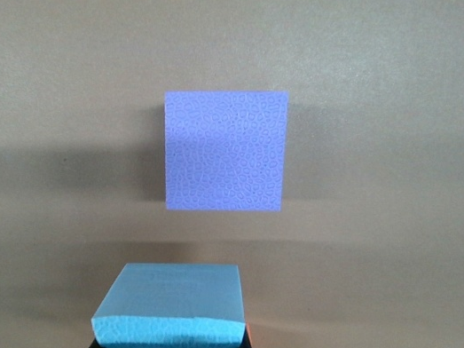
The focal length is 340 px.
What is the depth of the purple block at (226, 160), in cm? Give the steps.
Actual size ≈ 5.6 cm
Edge pixels: (226, 91), (226, 209)
Apparent size = 209 − 91 = 118 px
Depth = focal length × actual size / apparent size = 340 × 5.6 / 118 = 16.1 cm
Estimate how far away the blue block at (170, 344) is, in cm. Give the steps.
Actual size ≈ 5.4 cm
Edge pixels: (100, 344), (239, 344)
Apparent size = 239 − 100 = 139 px
Depth = focal length × actual size / apparent size = 340 × 5.4 / 139 = 13.2 cm
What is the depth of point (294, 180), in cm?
22.9
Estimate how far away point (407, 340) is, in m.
0.257
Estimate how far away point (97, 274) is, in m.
0.252
